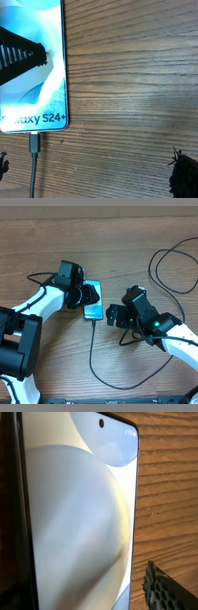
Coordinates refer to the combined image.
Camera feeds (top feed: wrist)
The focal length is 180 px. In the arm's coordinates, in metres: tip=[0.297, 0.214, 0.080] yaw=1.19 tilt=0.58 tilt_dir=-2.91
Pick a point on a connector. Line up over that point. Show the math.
Connector: at (34, 143)
Where the gripper would land: (121, 135)
Offset right in the picture: about -0.098 m
Offset up in the picture: about -0.014 m
Picture right, in the arm's axes = (cos(yaw), sin(yaw)) = (cos(1.19), sin(1.19)) = (0.372, 0.928)
Picture up, in the arm's axes = (-sin(yaw), cos(yaw)) = (-0.928, 0.372)
Move = offset right * picture right + offset up * picture up = -0.098 * (0.372, 0.928) + (-0.014) * (-0.928, 0.372) = (-0.023, -0.096) m
Goal = tip + move = (0.297, 0.214) + (-0.023, -0.096) = (0.274, 0.118) m
Distance to move = sqrt((-0.023)^2 + (-0.096)^2) = 0.099 m
Lined up before the move (within 0.02 m)? 0.099 >= 0.02, so no
